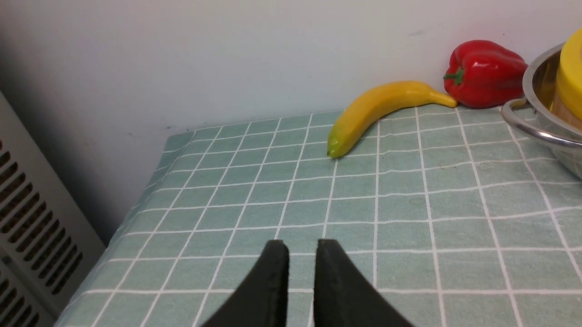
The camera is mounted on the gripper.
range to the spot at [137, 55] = 23.3 inches
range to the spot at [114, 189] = 29.8 inches
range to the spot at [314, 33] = 21.3 inches
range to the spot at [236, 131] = 23.9 inches
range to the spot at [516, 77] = 18.8 inches
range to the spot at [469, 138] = 18.1 inches
